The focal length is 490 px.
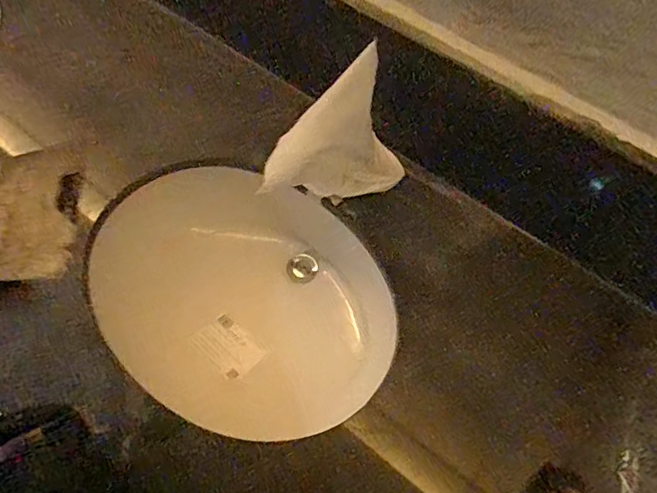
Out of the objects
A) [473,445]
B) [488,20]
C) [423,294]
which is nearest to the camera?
[488,20]

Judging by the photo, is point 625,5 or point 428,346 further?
point 428,346

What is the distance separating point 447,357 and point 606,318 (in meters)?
0.183

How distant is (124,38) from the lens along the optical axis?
0.687 meters

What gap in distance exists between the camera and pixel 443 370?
0.590 meters

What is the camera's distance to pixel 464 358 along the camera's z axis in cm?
58.7

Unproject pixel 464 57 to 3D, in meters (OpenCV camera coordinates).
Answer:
(0.150, -0.207, 0.538)

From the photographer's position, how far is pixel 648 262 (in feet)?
1.732

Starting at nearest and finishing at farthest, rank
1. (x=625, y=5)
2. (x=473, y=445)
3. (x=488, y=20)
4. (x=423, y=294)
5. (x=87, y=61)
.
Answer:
(x=625, y=5) < (x=488, y=20) < (x=473, y=445) < (x=423, y=294) < (x=87, y=61)

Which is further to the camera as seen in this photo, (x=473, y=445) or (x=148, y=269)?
(x=148, y=269)

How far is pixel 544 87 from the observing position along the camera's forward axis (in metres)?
0.514

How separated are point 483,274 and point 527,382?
0.440ft

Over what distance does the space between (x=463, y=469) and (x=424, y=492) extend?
51 mm

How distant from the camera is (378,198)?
0.664m

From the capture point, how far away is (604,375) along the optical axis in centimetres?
57.3

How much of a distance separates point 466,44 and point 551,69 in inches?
3.60

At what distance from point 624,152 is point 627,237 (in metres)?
0.091

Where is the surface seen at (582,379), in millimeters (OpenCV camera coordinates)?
(297, 156, 573)

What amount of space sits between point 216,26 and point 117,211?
0.976 feet

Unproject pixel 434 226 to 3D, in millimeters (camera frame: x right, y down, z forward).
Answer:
(137, -26, 633)

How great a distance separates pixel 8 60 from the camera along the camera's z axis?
0.733 metres

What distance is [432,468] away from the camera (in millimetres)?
559

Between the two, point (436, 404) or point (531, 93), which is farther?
point (436, 404)
